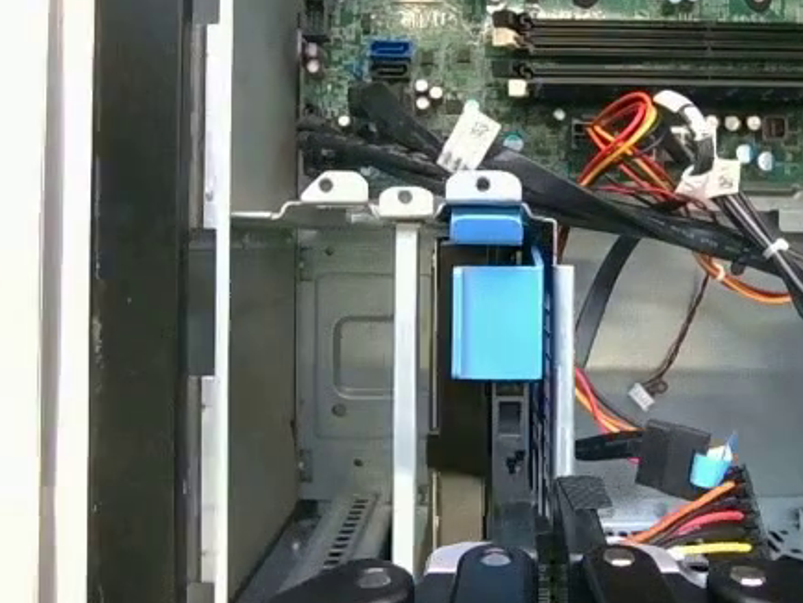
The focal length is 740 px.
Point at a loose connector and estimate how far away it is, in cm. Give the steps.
Position in the image: (667, 465)
Opposite edges: (666, 491), (678, 424)
Apparent size = √((678 − 666)² + (491 − 424)²) = 68 px
Actual size ≈ 1.4 cm
Depth = focal length × actual size / apparent size = 740 × 1.4 / 68 = 15.2 cm
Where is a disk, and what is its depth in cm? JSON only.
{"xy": [491, 330], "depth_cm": 16.9}
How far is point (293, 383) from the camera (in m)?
0.314
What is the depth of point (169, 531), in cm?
15.1
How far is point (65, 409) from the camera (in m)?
0.325
